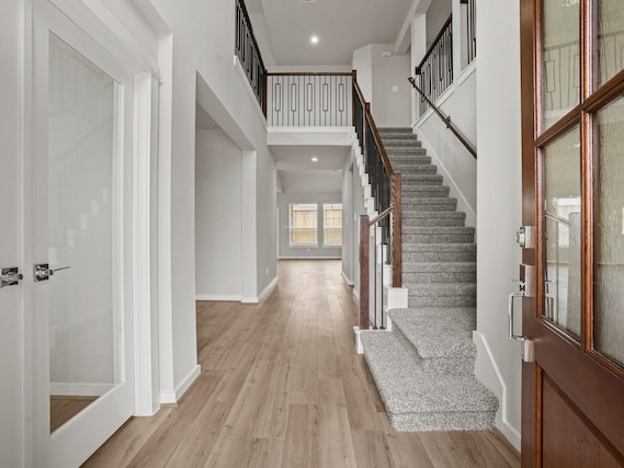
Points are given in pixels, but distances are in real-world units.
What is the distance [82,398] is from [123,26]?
6.05ft

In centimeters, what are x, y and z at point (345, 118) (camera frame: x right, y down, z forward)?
(71, -240, 803)

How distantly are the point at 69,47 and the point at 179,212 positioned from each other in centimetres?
115

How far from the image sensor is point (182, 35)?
2.61m

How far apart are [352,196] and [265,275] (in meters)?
2.22

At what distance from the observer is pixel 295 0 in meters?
6.57

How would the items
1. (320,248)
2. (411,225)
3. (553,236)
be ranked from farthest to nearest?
(320,248), (411,225), (553,236)

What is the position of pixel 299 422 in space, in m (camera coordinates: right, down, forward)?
(-0.07, 1.09, 2.23)

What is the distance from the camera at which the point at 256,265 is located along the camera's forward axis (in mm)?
5786

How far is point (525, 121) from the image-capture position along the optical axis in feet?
3.81

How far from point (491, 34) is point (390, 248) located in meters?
1.88

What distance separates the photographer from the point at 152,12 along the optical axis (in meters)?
2.17

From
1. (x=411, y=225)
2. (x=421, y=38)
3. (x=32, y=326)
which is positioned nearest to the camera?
(x=32, y=326)

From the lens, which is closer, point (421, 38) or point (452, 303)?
point (452, 303)

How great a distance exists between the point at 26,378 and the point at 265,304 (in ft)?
14.5

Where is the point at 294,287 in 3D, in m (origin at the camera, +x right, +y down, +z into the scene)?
(-0.34, 1.05, 7.51)

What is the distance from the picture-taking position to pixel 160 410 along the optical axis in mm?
2387

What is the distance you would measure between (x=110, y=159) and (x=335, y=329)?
3.00 metres

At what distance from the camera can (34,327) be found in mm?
1498

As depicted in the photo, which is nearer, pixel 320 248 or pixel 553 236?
pixel 553 236

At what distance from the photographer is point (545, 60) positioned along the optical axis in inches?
41.7

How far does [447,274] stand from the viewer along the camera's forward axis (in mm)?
3648

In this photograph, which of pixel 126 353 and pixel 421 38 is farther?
pixel 421 38
